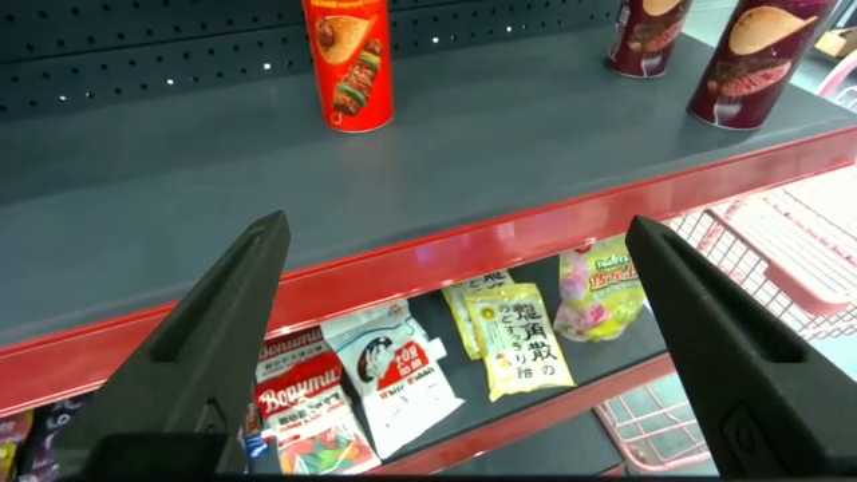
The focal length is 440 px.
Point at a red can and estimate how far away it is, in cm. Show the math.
Position in the image: (766, 39)
Edge pixels: (723, 33), (791, 74)
Size in pixels = √((791 - 723)² + (74 - 33)²) = 79 px
True size ≈ 6.3 cm
Depth = focal length × true size / size in pixels = 440 × 6.3 / 79 = 35.1 cm
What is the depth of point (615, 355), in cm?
71.0
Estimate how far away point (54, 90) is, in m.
0.434
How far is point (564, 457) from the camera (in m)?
0.980
